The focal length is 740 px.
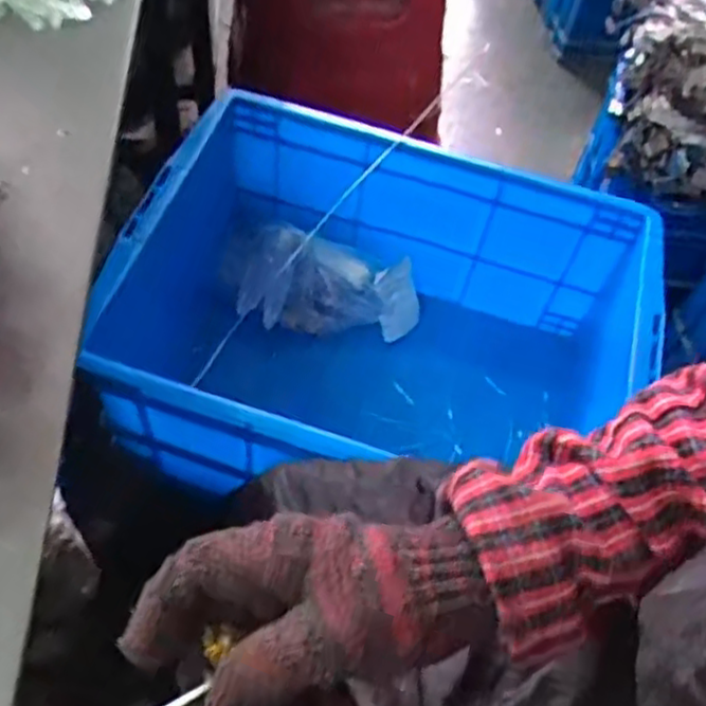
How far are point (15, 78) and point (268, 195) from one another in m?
0.441

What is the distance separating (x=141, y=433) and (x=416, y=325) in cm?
40.8

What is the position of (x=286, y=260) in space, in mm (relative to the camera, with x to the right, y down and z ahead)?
(-86, -119, 954)

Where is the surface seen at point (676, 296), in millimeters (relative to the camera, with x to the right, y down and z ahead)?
(617, -107, 1410)

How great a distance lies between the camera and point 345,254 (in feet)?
3.238

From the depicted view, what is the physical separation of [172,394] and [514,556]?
0.457 m

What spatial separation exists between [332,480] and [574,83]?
64.20 inches

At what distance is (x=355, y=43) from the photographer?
128.3 centimetres

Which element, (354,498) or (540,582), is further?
(354,498)

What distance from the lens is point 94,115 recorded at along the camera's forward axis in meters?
0.589

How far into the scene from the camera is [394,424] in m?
0.960

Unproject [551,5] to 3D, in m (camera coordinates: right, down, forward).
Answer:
(0.554, -0.967, 2.063)

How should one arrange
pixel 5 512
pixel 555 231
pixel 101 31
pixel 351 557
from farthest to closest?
pixel 555 231 > pixel 101 31 > pixel 5 512 > pixel 351 557

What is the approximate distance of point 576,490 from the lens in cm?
32.9

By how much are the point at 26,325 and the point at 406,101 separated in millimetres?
1050

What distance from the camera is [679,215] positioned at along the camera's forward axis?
1251 mm

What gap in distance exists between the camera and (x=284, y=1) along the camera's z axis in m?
1.294

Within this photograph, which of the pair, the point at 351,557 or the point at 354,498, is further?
the point at 354,498

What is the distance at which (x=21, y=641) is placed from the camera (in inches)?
14.58

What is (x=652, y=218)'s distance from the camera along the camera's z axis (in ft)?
2.835

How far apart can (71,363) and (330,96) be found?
118.0 centimetres

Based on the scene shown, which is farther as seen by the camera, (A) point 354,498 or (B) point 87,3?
(B) point 87,3

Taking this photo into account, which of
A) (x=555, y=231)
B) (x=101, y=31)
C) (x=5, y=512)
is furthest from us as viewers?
(x=555, y=231)
